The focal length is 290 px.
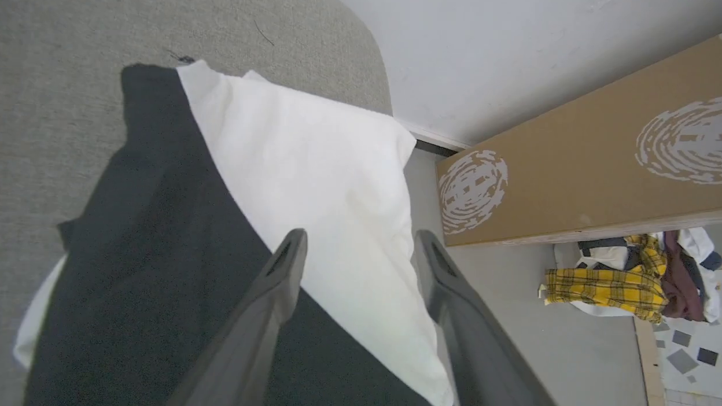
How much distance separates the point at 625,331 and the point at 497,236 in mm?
1157

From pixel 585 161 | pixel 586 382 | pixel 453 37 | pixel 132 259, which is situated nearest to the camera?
pixel 132 259

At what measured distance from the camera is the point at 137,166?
0.13 m

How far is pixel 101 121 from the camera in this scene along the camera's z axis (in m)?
0.14

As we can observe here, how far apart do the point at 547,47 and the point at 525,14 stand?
10.0cm

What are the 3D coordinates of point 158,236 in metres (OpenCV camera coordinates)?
(-0.090, 0.015, 0.125)

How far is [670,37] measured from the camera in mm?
454

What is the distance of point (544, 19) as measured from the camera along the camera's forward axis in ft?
1.40

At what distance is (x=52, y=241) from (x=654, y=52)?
81.7cm

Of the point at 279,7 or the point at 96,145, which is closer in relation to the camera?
the point at 96,145

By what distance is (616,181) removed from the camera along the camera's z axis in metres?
0.49

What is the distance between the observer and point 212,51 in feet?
0.61

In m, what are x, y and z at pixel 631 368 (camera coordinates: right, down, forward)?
(1.178, 0.721, 1.194)

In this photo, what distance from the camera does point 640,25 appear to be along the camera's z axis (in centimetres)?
43.4

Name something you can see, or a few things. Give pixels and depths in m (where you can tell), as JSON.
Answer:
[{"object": "soft two-tone T-shirt", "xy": [317, 150]}, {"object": "white wall", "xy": [485, 51], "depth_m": 0.483}, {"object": "grey floor", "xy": [560, 351], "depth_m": 0.961}, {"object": "long brown cardboard box", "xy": [571, 183], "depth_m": 0.551}]

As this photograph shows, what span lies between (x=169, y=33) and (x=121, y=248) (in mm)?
138

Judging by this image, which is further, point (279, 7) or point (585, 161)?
point (585, 161)

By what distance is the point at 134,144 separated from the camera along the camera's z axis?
13.1 centimetres
